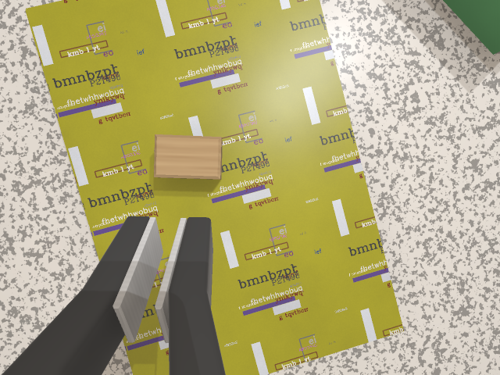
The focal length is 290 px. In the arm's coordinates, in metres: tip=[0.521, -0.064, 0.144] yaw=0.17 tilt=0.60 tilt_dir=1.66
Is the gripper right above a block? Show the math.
Block: pixel (187, 157)
Going straight down, the gripper lands at: (197, 211)
Offset right in the picture ≈ -0.003 m
Offset up in the picture ≈ 0.030 m
Picture right, in the arm's axes = (cos(yaw), sin(yaw)) = (cos(0.17), sin(0.17)) = (0.986, 0.169)
Picture up, in the arm's axes = (-sin(yaw), cos(yaw)) = (-0.169, 0.986)
Move = offset right × picture right + offset up × picture up = -0.003 × (0.986, 0.169) + 0.030 × (-0.169, 0.986) = (-0.008, 0.029) m
Goal = tip + move = (0.521, -0.064) + (-0.008, 0.029) = (0.513, -0.035) m
Distance to move = √((-0.008)² + 0.029²) = 0.030 m
Lined up (within 0.02 m)? 0.030 ≥ 0.02, so no
